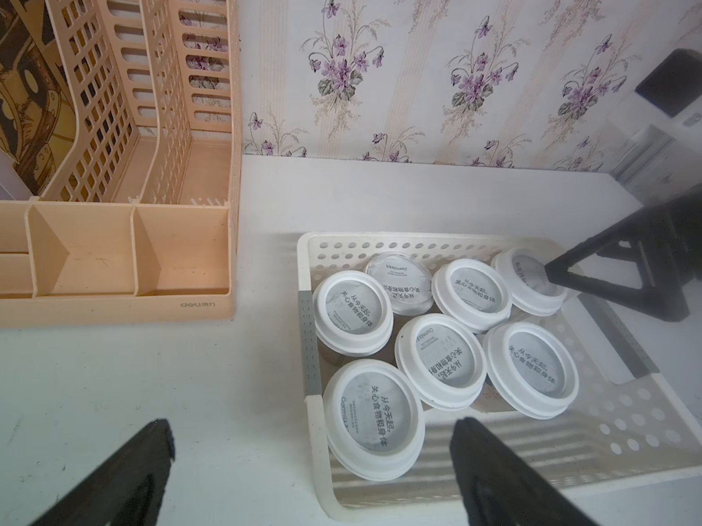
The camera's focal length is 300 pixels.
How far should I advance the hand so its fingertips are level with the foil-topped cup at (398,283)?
19.7 centimeters more.

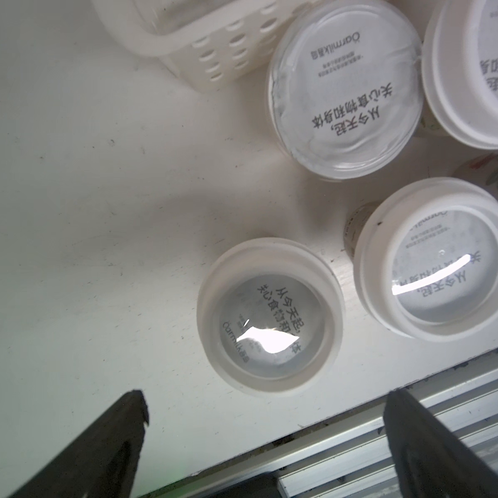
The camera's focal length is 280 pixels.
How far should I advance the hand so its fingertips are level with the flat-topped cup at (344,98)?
8.2 centimeters more.

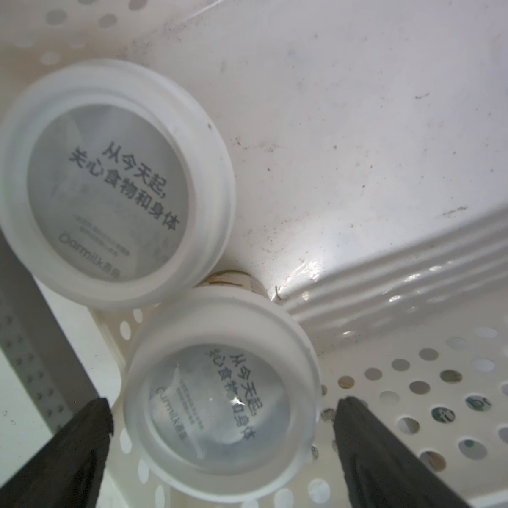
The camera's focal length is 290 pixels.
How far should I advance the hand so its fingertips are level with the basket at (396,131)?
9.2 centimeters more.

